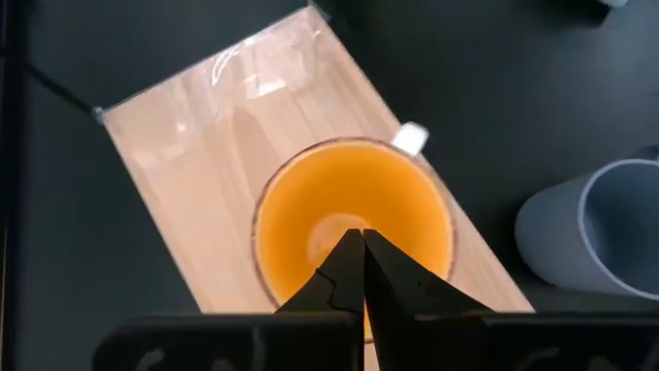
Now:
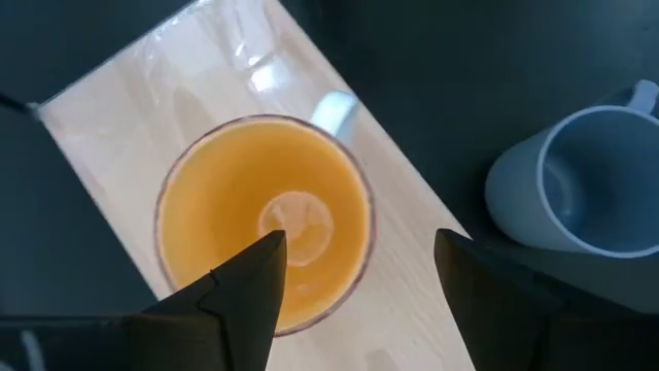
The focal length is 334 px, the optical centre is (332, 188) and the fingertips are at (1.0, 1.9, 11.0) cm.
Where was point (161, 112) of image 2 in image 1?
[220, 130]
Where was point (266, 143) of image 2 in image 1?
[345, 164]
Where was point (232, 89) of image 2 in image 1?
[288, 113]
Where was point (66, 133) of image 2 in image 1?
[127, 140]
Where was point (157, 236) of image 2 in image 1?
[253, 239]
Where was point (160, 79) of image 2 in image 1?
[222, 99]
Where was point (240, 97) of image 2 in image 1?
[296, 122]
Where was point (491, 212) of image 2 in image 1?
[522, 252]
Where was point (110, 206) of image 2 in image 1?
[162, 215]
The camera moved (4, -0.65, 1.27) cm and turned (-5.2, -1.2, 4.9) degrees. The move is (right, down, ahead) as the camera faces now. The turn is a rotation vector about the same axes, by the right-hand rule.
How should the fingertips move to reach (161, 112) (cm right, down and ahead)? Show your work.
Match in image 1: (220, 130)
Lens distortion: small
Corrected for the turn = (220, 130) rotated by (5.2, 1.2, -4.9) degrees = (220, 108)
Disparity in x = 220 - 161 = 59 px
Pixels from centre = 220 - 332 = -112 px
Depth = (focal length * move right - pixels from centre * move ahead) / disparity = (334 * 4 - (-112) * 1.27) / 59 = (1336 - (-142.24)) / 59 = 1478.24 / 59 = 25.1 cm
Right of the camera = (x - centre x) * depth / focal length = (161 - 332) * 25.1 / 334 = -12.9 cm
Down from the camera = (y - centre y) * depth / focal length = (112 - 188) * 25.1 / 334 = -5.7 cm
From the fingertips = (right, down, depth) - fingertips = (-12.9, -5.7, 25.1) - (1.0, 1.9, 11.0) = (-13.9, -7.6, 14.1) cm
If I closed now, would that point be between the fingertips? no
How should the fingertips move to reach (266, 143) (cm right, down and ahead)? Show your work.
Match in image 1: (345, 164)
Lens distortion: small
Corrected for the turn = (345, 164) rotated by (5.2, 1.2, -4.9) degrees = (349, 132)
Disparity in x = 349 - 266 = 83 px
Pixels from centre = 349 - 332 = 17 px
Depth = (focal length * move right - pixels from centre * move ahead) / disparity = (334 * 4 - 17 * 1.27) / 83 = (1336 - 21.59) / 83 = 1314.41 / 83 = 15.8 cm
Right of the camera = (x - centre x) * depth / focal length = (266 - 332) * 15.8 / 334 = -3.1 cm
Down from the camera = (y - centre y) * depth / focal length = (143 - 188) * 15.8 / 334 = -2.1 cm
From the fingertips = (right, down, depth) - fingertips = (-3.1, -2.1, 15.8) - (1.0, 1.9, 11.0) = (-4.1, -4.0, 4.8) cm
If I closed now, would that point be between the fingertips? no
